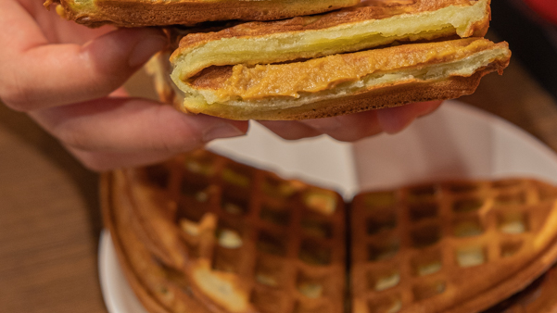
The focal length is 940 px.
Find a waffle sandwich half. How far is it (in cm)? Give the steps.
Position in the image: (335, 60)
Edge pixels: (158, 82), (505, 43)
Size in the image = √((505 - 158)² + (82 - 43)²) = 349 px
Real size ≈ 9.0 cm
Distance from the camera = focal length × real size / size in the image = 940 × 9.0 / 349 = 24.2 cm
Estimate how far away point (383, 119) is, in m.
0.301
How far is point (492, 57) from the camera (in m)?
0.238
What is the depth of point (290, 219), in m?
0.340
